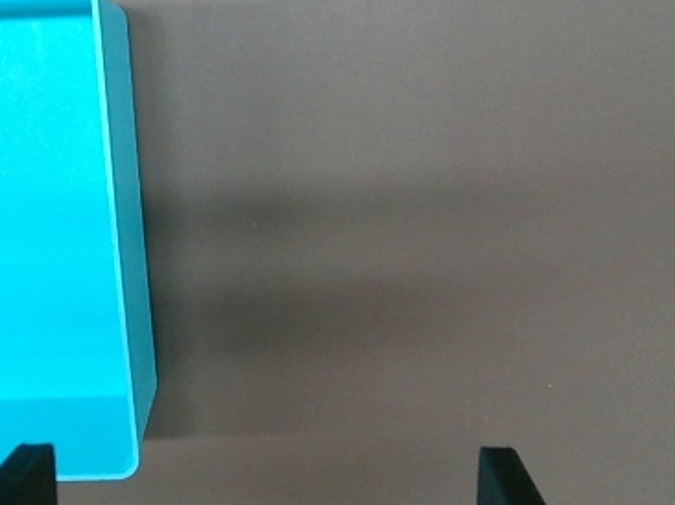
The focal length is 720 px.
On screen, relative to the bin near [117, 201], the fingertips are lower.
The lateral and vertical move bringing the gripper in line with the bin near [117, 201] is 113 mm left and 30 mm up.
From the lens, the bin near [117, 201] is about 441 mm away.
